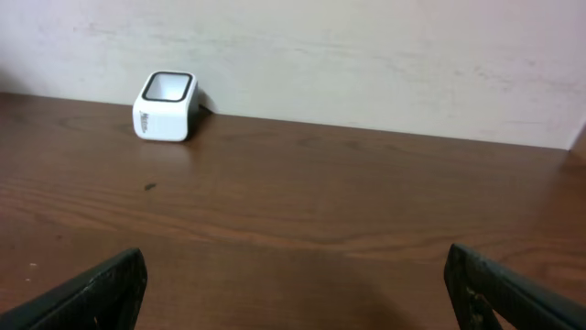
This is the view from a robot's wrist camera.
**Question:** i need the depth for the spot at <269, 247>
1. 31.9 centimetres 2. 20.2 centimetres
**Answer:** 1

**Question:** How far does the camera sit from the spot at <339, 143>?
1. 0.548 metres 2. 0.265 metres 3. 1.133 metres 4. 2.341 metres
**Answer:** 1

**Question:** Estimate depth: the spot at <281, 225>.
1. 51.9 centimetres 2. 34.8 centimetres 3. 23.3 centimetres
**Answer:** 2

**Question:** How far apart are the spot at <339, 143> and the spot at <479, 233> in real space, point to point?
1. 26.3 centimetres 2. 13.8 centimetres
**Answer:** 1

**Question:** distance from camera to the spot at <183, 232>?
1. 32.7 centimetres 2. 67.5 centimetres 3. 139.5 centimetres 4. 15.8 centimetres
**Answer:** 1

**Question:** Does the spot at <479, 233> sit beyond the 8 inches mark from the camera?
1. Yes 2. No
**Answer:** 1

